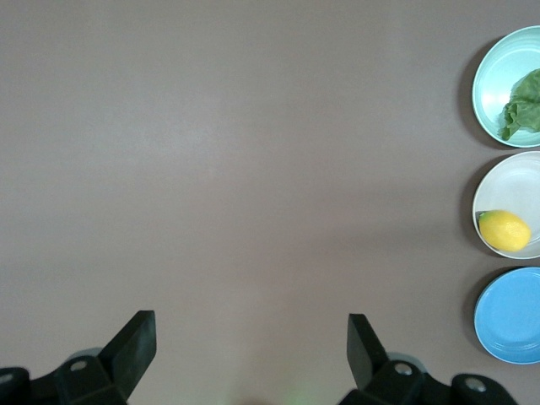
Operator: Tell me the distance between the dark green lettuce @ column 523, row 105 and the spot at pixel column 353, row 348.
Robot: 63.3 cm
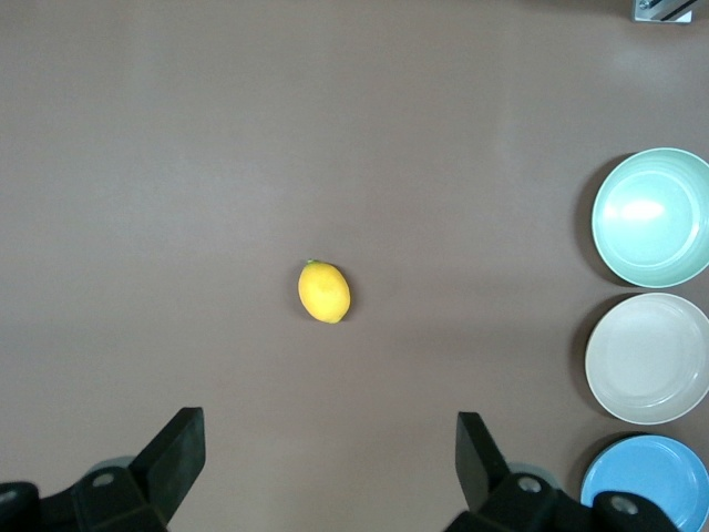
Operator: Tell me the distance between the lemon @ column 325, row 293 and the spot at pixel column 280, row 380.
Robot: 16.2 cm
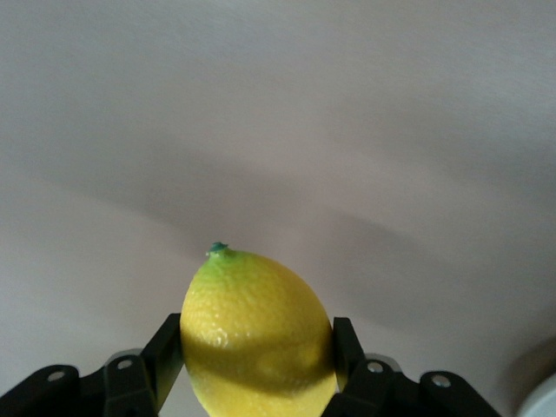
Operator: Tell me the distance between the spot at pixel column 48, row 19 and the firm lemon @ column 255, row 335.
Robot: 24.8 cm
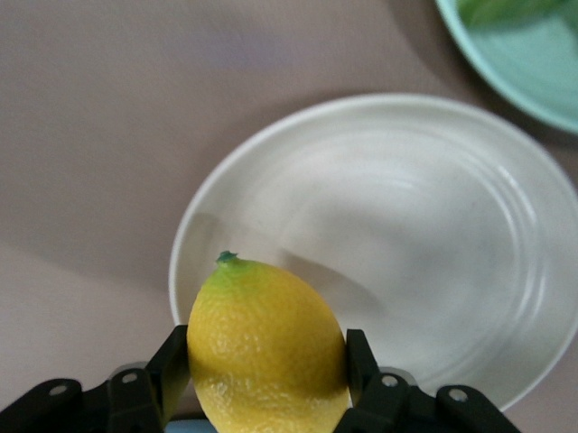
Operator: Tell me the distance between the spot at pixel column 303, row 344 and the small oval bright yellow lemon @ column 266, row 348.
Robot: 1.3 cm
